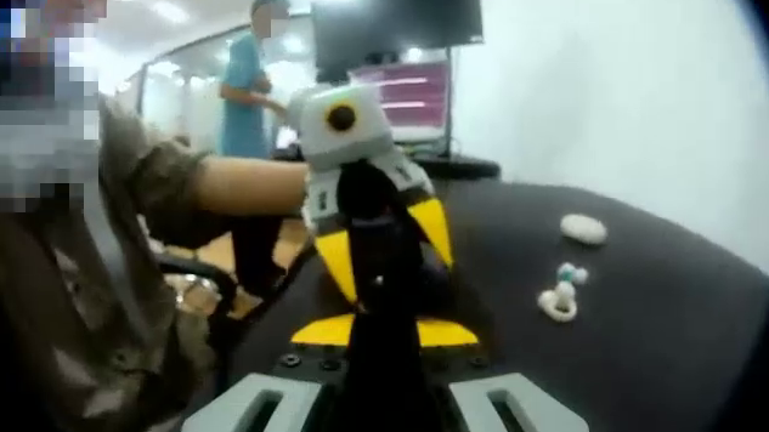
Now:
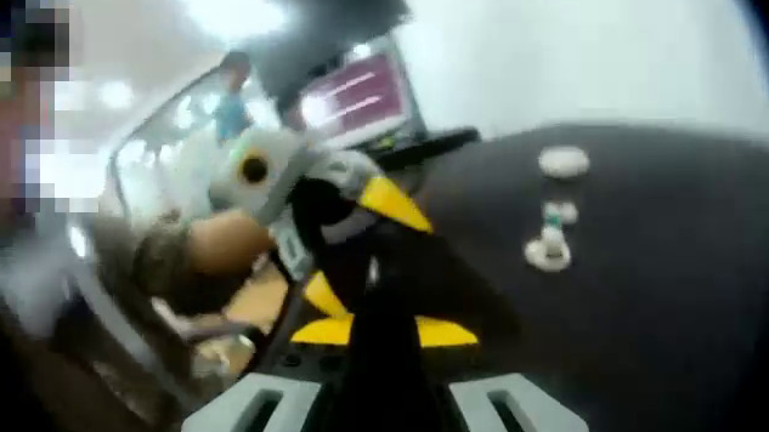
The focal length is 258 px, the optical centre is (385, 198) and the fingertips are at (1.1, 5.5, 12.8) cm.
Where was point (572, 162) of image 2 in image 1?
[592, 229]
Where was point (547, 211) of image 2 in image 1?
[560, 267]
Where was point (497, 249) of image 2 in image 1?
[510, 287]
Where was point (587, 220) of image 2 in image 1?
[596, 286]
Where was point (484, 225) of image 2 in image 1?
[499, 261]
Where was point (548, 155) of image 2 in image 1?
[569, 216]
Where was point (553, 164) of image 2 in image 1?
[573, 225]
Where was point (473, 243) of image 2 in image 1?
[487, 275]
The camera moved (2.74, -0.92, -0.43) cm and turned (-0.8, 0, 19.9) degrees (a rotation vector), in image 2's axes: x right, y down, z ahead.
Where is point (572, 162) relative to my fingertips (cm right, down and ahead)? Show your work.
Same point in image 1: (592, 229)
Lens distortion: too large to triangulate
Depth ≈ 21.9 cm
Right of the camera ≈ 19.9 cm
Down from the camera ≈ -3.9 cm
Offset = (right, down, depth) − fingertips = (19.9, -3.9, 21.9) − (1.1, 5.5, 12.8) = (18.8, -9.4, 9.1) cm
Between the fingers? no
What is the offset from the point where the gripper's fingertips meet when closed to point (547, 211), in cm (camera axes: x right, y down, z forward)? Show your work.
Same point in image 1: (560, 267)
Lens distortion: too large to triangulate
Depth ≈ 16.2 cm
Right of the camera ≈ 11.8 cm
Down from the camera ≈ 1.0 cm
Offset = (right, down, depth) − fingertips = (11.8, 1.0, 16.2) − (1.1, 5.5, 12.8) = (10.7, -4.5, 3.4) cm
Between the fingers? no
